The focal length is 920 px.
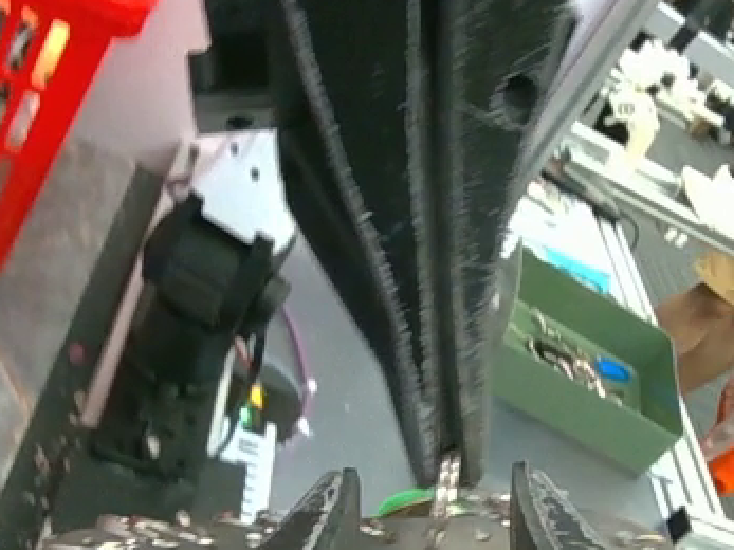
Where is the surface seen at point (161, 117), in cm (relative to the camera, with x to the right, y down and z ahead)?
(-18.0, -13.8, 84.9)

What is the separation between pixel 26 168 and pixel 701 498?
0.66 m

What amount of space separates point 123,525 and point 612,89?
133.2cm

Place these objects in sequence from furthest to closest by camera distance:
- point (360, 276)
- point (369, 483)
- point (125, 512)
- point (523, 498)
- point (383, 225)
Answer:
point (369, 483) > point (125, 512) > point (360, 276) > point (383, 225) > point (523, 498)

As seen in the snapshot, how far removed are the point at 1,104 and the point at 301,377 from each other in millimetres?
285

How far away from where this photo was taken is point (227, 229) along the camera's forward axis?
1.819 ft

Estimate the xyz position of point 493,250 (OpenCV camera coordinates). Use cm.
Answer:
(2.3, -0.4, 16.6)

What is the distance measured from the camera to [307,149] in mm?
186

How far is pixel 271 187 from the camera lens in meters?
0.55

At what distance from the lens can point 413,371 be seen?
0.17 meters

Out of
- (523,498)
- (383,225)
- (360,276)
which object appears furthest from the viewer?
(360,276)

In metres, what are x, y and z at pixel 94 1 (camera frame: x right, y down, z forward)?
(-0.141, -0.141, 0.505)

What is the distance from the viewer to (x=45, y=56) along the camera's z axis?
0.56 meters

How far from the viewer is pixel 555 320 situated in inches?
38.34

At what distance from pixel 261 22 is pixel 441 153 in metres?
0.04

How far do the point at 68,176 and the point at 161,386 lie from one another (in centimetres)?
24.2

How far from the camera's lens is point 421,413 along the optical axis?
175 millimetres

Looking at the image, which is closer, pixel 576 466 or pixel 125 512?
pixel 125 512

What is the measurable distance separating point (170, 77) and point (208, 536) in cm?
68.9

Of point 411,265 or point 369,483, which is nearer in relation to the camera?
point 411,265

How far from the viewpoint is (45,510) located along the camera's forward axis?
529 mm

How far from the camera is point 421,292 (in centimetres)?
16.7
